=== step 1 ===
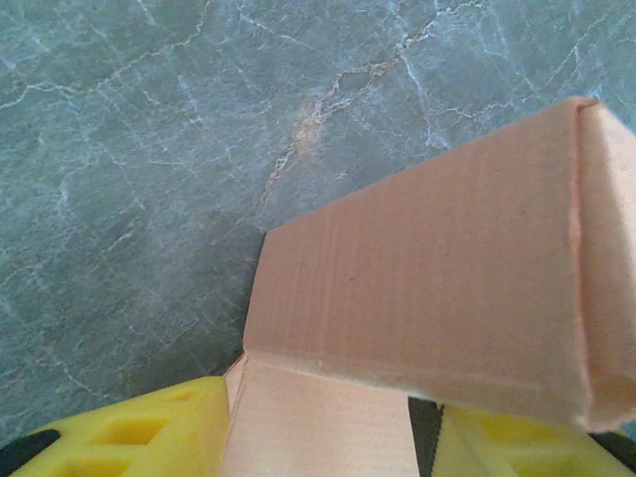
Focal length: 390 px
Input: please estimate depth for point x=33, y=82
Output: ~4.1 in
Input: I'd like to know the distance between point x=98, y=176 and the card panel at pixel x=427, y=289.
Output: ~3.9 in
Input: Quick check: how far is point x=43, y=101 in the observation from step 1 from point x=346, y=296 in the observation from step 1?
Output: ~3.9 in
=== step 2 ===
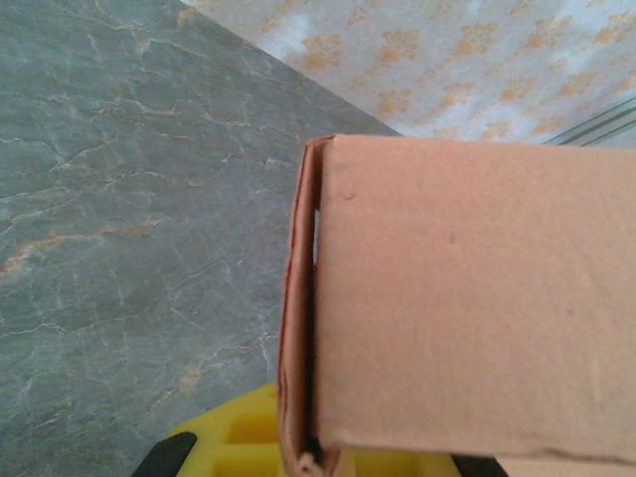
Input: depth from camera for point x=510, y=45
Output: ~19.3 in
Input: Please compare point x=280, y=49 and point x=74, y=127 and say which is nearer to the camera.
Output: point x=74, y=127
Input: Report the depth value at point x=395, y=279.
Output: ~1.9 in
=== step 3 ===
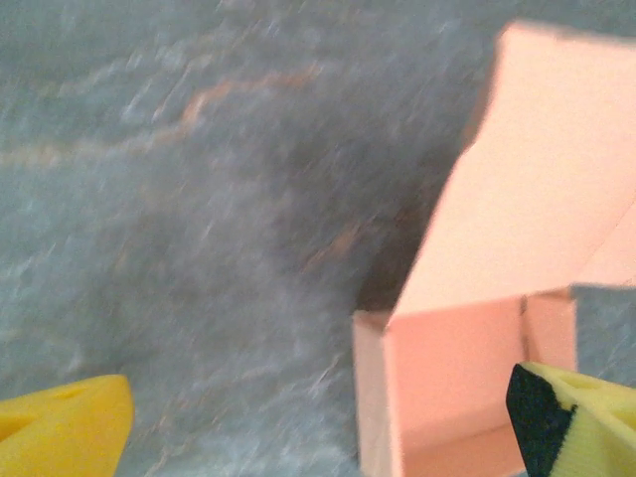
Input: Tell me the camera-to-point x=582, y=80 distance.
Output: ~6.0 in
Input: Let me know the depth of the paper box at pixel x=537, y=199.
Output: ~7.5 in
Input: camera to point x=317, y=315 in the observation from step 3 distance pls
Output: ~9.3 in
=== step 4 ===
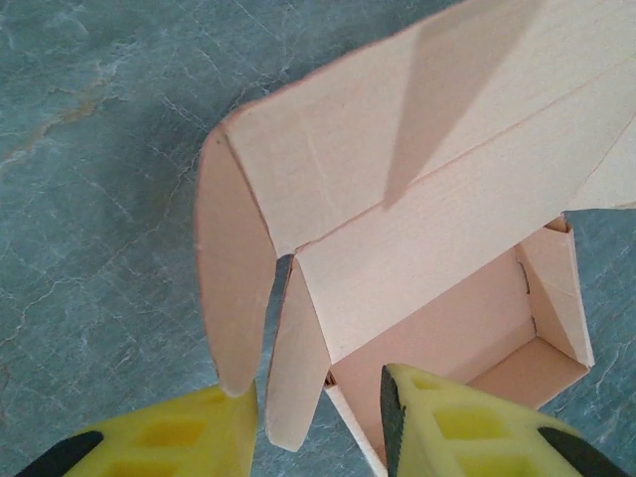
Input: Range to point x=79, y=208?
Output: ~6.2 in
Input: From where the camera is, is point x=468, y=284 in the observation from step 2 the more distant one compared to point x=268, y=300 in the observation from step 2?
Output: no
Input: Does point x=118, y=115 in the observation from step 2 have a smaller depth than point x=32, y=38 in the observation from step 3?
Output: no
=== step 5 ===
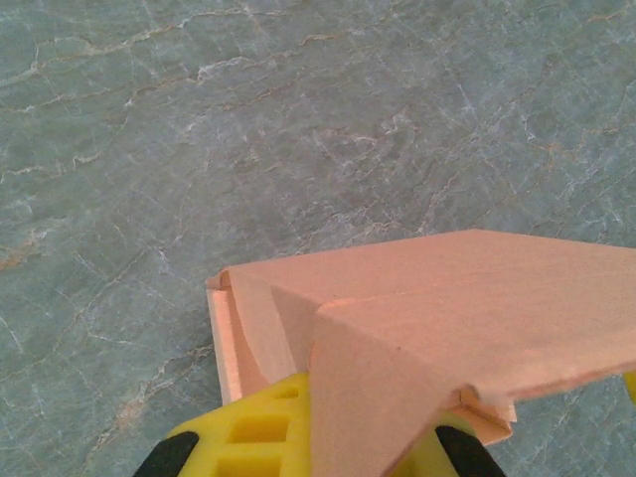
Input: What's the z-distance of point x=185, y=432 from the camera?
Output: ~2.5 in
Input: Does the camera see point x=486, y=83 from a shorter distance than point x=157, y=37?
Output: no
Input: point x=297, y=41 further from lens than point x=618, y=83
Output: no
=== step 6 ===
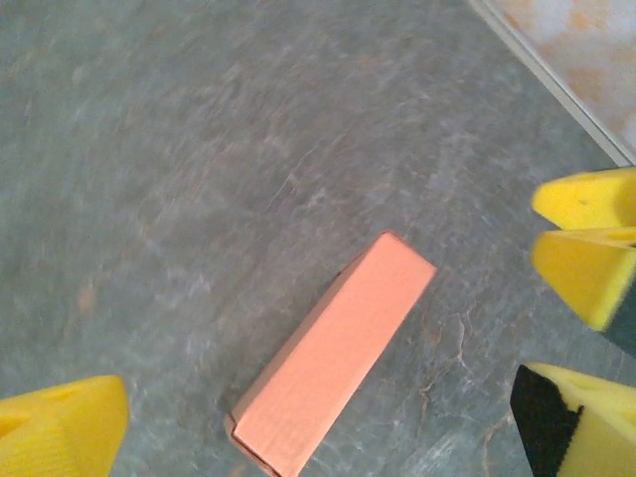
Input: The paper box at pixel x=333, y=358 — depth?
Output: ~8.5 in
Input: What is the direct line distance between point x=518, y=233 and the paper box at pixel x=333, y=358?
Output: ~11.2 in
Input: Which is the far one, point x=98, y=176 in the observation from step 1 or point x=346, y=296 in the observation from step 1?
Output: point x=98, y=176 in the observation from step 1
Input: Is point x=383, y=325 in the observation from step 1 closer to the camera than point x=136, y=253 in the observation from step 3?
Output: yes
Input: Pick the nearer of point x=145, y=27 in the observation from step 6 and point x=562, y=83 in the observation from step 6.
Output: point x=145, y=27 in the observation from step 6
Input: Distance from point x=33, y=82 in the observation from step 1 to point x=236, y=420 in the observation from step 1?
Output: ~4.6 in
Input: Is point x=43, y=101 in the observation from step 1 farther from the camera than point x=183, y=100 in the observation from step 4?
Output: no
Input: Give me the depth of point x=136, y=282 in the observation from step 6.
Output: ~12.0 in
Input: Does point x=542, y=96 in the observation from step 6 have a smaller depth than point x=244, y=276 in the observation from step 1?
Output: no
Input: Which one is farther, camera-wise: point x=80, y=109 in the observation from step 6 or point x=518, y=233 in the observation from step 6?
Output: point x=518, y=233 in the observation from step 6
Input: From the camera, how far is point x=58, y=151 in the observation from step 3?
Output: ~7.3 in
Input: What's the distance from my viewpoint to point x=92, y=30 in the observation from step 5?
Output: ~9.6 in
